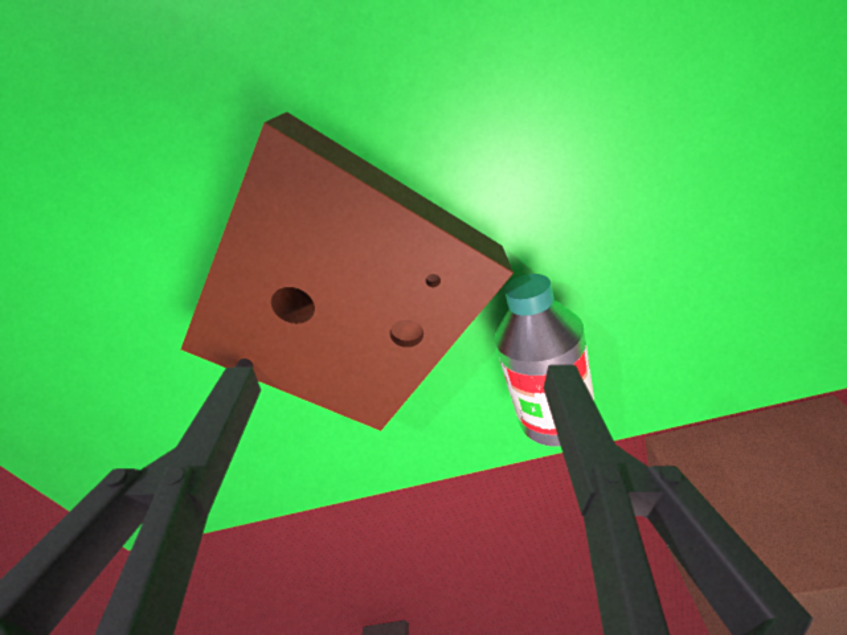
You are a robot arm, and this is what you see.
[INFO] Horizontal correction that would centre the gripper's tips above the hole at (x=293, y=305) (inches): 3.5
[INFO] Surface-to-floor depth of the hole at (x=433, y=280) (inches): 0.3
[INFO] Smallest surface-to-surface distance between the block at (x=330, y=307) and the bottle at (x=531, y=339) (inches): 0.4
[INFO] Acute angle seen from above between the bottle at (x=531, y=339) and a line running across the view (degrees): 71
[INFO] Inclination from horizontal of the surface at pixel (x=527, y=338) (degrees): 42
